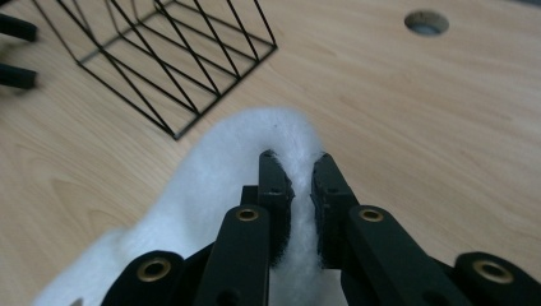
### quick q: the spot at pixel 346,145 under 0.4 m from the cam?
yes

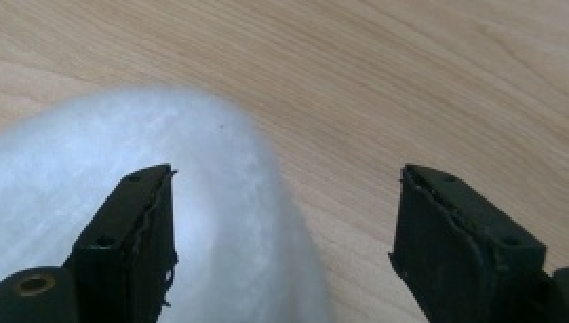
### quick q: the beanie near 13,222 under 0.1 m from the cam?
no

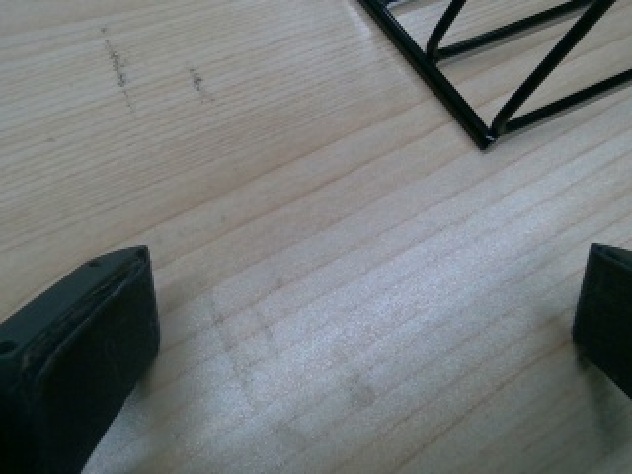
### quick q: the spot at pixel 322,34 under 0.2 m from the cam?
yes

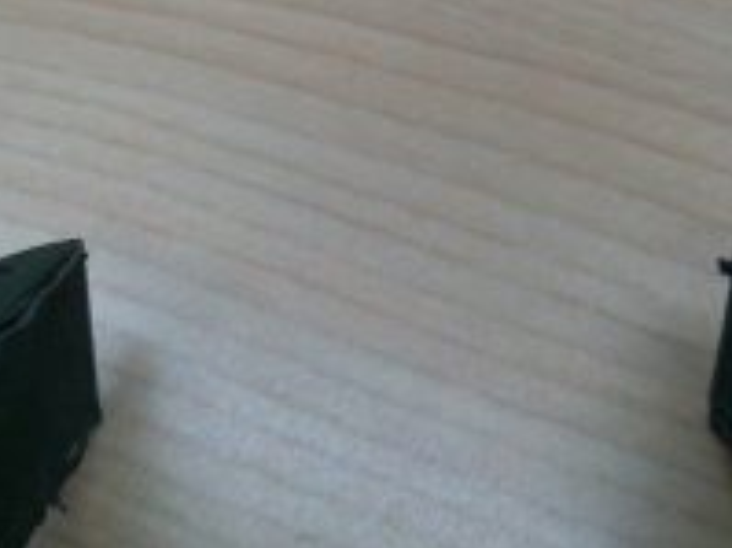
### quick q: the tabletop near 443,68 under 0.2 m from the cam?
yes

